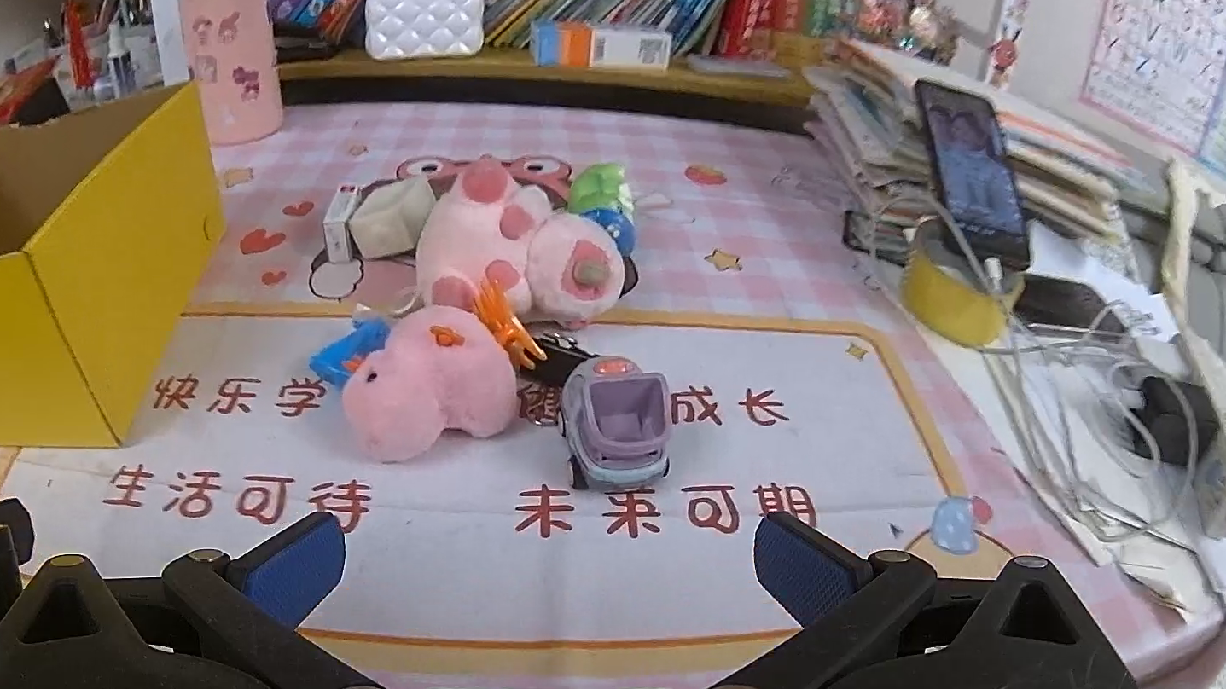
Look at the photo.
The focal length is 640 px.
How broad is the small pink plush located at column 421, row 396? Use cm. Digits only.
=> 5.3
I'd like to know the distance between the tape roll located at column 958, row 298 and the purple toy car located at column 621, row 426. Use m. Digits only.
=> 0.262
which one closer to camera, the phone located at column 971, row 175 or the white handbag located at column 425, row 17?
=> phone
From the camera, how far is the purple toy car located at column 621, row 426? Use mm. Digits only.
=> 265
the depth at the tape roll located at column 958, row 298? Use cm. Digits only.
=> 35.2
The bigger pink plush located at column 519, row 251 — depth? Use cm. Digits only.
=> 30.8
